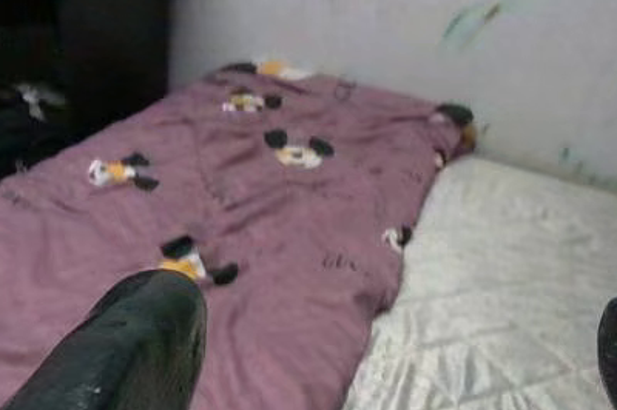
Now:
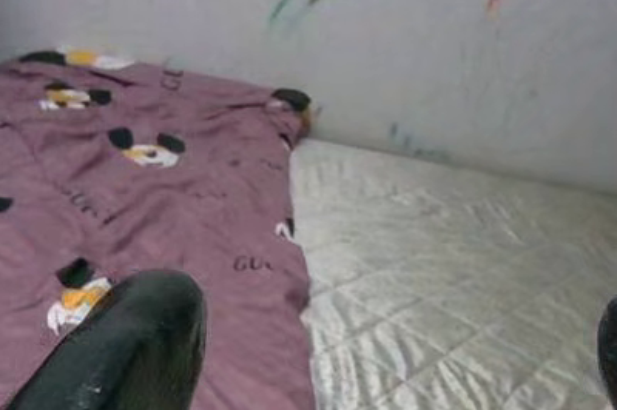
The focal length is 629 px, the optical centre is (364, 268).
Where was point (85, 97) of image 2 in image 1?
[260, 102]
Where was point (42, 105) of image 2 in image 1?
[223, 107]
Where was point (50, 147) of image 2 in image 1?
[212, 141]
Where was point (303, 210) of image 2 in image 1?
[430, 222]
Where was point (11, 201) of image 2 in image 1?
[158, 182]
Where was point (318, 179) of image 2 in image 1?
[461, 195]
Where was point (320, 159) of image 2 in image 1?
[473, 176]
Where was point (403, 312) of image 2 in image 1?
[489, 335]
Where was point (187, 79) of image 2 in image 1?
[359, 91]
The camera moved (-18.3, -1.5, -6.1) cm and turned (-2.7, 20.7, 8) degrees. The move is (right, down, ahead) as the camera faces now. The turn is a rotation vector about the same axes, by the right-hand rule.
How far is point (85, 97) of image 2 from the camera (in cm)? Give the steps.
Same point in image 1: (260, 102)
Lens distortion: small
Without the rotation = (260, 102) rotated by (2.7, -20.7, -8) degrees = (-33, 79)
Disparity in x = -33 − 85 = -118 px
Pixels from centre = -33 − 364 = -397 px
Depth = (focal length × move right − pixels from centre × move ahead) / disparity = (629 × (-18.3) − (-397) × (-6.1)) / (-118) = (-11510.7 − 2421.7) / (-118) = -13932.4 / (-118) = 118.1 cm
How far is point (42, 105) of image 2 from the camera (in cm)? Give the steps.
Same point in image 1: (223, 107)
Lens distortion: small
Without the rotation = (223, 107) rotated by (2.7, -20.7, -8) degrees = (-83, 86)
Disparity in x = -83 − 42 = -125 px
Pixels from centre = -83 − 364 = -447 px
Depth = (focal length × move right − pixels from centre × move ahead) / disparity = (629 × (-18.3) − (-447) × (-6.1)) / (-125) = (-11510.7 − 2726.7) / (-125) = -14237.4 / (-125) = 113.9 cm
